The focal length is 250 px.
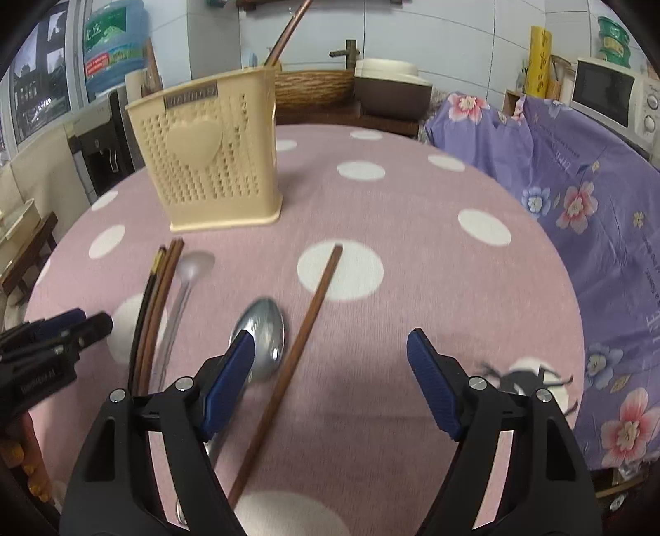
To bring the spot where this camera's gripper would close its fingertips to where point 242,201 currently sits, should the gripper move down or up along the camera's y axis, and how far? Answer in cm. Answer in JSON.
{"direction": "up", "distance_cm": 10.1}

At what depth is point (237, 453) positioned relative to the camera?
106 millimetres

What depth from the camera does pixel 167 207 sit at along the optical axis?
0.230m

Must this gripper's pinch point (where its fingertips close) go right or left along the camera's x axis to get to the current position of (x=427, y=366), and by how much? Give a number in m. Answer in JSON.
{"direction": "right", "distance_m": 0.038}

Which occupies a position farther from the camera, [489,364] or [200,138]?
[200,138]

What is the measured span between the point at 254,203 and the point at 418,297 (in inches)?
6.91

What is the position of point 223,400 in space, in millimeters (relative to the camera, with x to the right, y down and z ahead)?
(-37, 46, 73)

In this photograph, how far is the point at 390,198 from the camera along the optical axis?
294mm

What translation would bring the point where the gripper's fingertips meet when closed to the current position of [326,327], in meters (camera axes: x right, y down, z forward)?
(-0.004, 0.006, 0.041)

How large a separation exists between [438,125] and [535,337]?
2.195 ft

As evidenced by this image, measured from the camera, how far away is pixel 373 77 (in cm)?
54.6

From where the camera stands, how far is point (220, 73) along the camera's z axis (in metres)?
0.780

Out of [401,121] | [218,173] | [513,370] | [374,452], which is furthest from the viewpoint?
[401,121]

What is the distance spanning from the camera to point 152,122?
6.22 inches

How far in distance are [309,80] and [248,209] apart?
637 millimetres

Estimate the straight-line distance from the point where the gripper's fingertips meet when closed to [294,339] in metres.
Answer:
0.045

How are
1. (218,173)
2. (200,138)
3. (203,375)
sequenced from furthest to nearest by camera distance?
1. (218,173)
2. (200,138)
3. (203,375)

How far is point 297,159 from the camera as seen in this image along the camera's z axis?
1.262 ft

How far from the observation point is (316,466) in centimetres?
10.5

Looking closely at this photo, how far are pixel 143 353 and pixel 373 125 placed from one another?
75.3cm

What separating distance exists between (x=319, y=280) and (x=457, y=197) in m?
0.234

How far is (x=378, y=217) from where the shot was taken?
0.869 ft

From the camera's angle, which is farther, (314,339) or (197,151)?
(197,151)

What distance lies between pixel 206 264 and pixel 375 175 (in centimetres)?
25.4

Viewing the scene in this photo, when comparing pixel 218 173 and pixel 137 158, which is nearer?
pixel 218 173

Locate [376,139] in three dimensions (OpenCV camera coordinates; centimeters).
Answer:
(9.4, -25.9, 46.9)

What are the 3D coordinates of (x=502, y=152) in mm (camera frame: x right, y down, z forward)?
(510, -339, 571)
